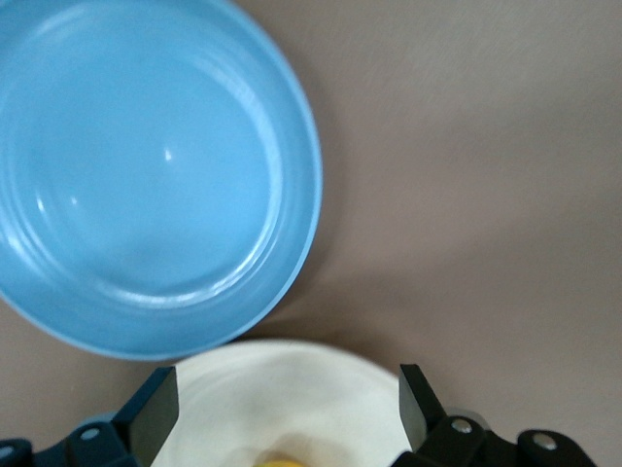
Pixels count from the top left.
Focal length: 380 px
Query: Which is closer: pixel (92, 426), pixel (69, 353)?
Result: pixel (92, 426)
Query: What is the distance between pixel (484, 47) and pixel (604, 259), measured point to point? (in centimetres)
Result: 13.7cm
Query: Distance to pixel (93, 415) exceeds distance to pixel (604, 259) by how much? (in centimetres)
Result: 3.8cm
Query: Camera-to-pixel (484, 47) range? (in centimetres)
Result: 19.3cm
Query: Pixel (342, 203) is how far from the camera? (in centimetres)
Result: 21.3cm
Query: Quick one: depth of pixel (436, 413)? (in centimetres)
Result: 11.4cm
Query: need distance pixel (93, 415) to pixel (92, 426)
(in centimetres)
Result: 18.2cm
